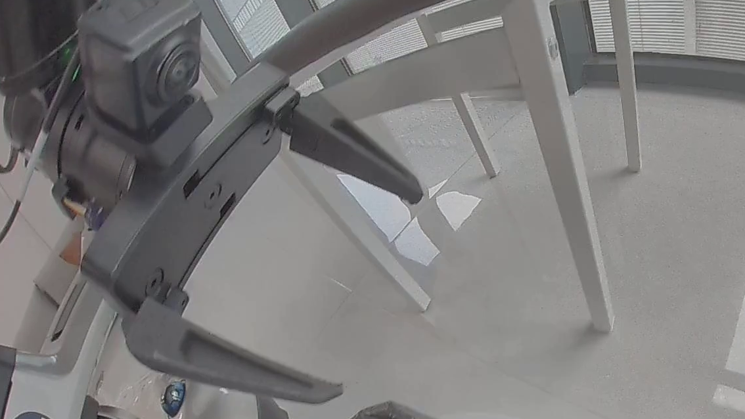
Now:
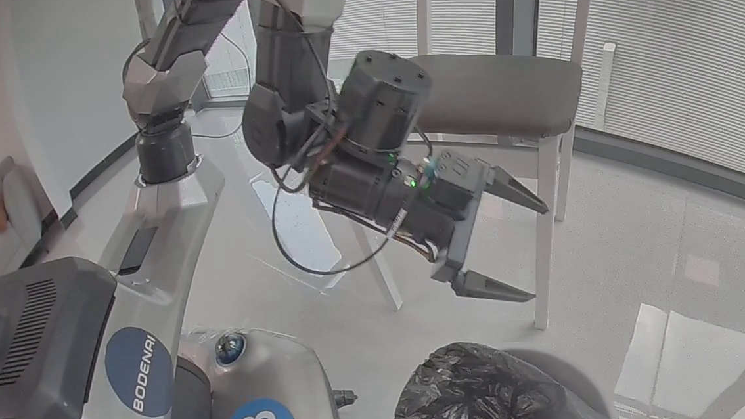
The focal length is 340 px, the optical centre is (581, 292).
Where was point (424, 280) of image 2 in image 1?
[463, 268]
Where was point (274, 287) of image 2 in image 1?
[311, 291]
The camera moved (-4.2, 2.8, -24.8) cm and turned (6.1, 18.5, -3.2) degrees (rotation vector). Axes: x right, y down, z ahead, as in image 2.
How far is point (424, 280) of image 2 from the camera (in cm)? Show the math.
Match in image 1: (463, 268)
Lens distortion: too large to triangulate
Estimated depth ≈ 76.6 cm
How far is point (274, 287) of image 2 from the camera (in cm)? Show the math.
Match in image 1: (311, 291)
Lens distortion: too large to triangulate
Estimated depth ≈ 68.8 cm
